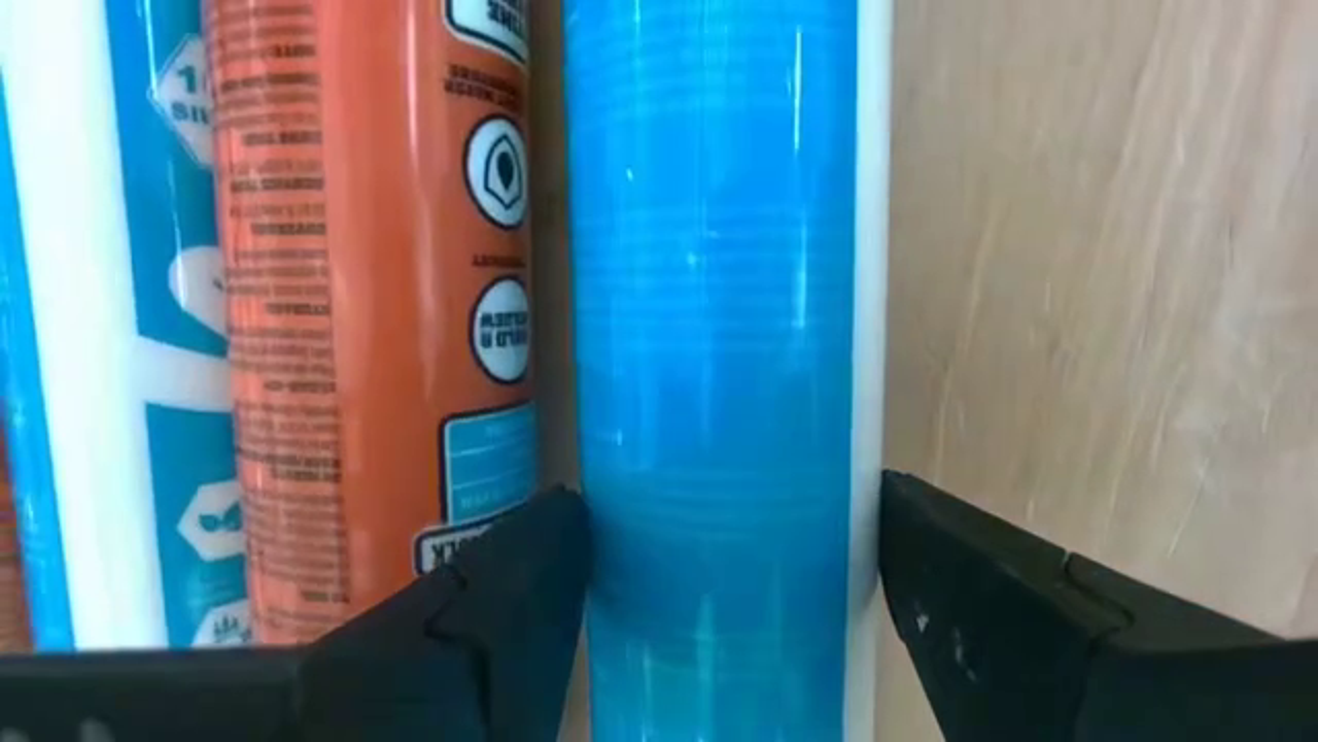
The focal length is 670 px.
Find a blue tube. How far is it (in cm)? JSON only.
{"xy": [725, 299], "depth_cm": 7.8}
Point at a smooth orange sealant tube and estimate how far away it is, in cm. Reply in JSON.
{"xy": [367, 91], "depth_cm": 7.9}
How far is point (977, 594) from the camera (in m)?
0.07
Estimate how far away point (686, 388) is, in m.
0.08
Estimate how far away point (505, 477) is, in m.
0.10
